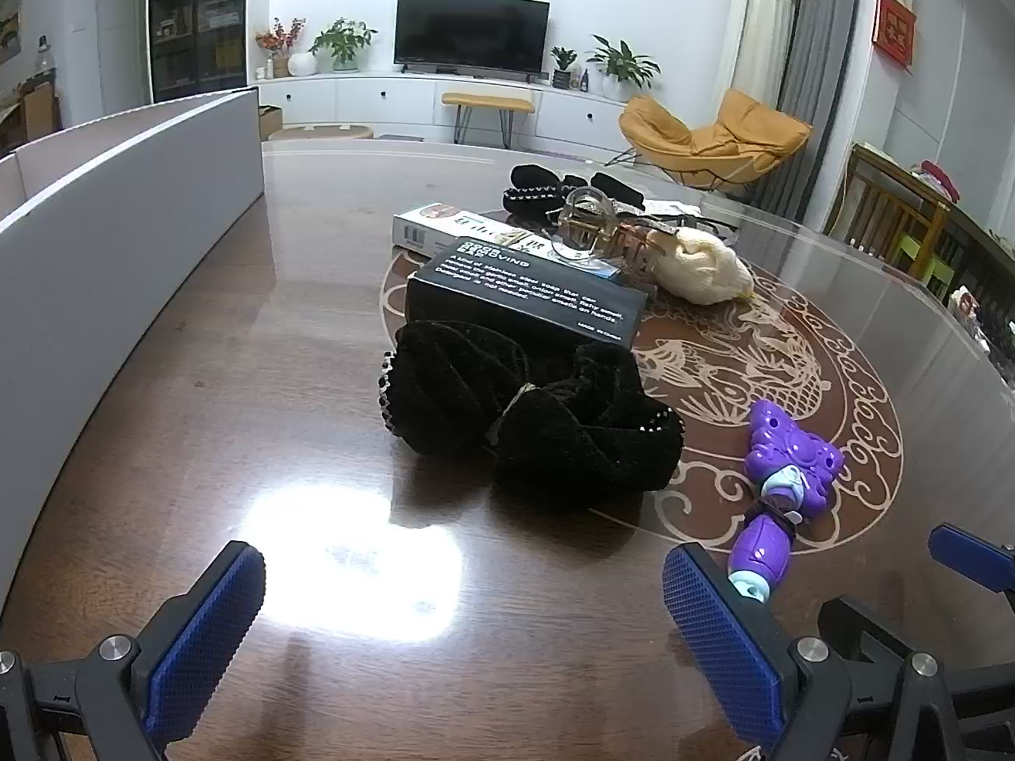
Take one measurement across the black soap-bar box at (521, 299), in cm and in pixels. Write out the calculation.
True span ≈ 10.1 cm
Edge pixels: (414, 273), (637, 328)
Apparent span = √((637 - 414)² + (328 - 273)²) = 230 px
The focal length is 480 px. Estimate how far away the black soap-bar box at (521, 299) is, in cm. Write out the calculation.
Distance = focal length × true span / apparent span = 480 × 10.1 / 230 = 21.1 cm
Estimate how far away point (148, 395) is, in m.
0.186
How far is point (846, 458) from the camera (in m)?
0.194
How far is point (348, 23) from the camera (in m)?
2.153
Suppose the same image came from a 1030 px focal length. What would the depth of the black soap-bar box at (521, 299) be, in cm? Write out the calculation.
Distance = focal length × true span / apparent span = 1030 × 10.1 / 230 = 45.2 cm
